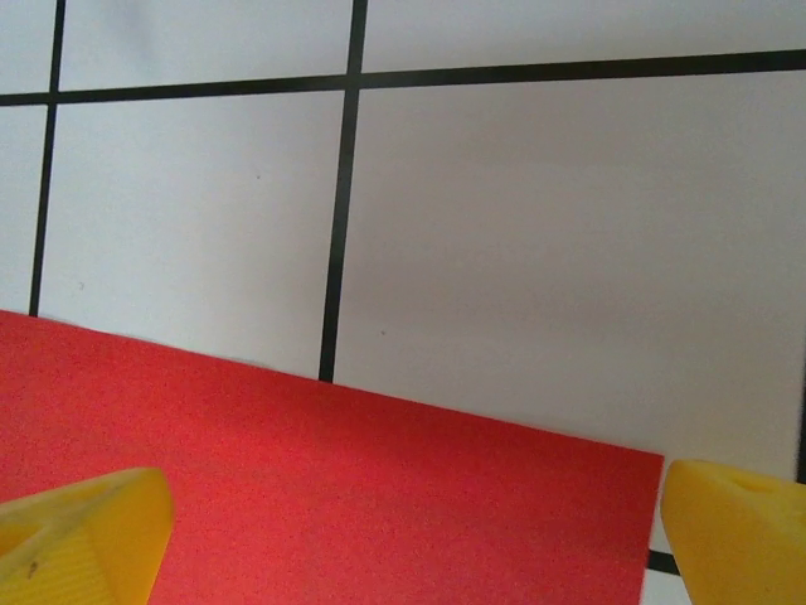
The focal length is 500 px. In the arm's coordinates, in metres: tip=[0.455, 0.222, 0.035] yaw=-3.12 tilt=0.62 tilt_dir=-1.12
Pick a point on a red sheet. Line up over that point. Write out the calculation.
Red sheet: pixel (320, 492)
Where the gripper would land: (439, 467)
Offset right in the image ~ -0.029 m
Offset up in the image ~ -0.007 m
Image right, in the arm's axes = (cos(yaw), sin(yaw)) = (cos(-3.12), sin(-3.12)) = (-1.000, -0.022)
Image up, in the arm's axes = (-sin(yaw), cos(yaw)) = (0.022, -1.000)
Move = offset right * image right + offset up * image up = -0.029 * (-1.000, -0.022) + (-0.007) * (0.022, -1.000) = (0.029, 0.008) m
New position = tip + move = (0.455, 0.222) + (0.029, 0.008) = (0.484, 0.230) m
Distance to move = sqrt(0.029**2 + 0.008**2) = 0.030 m
Lined up before moving (within 0.02 m)? 0.030 >= 0.02, so no
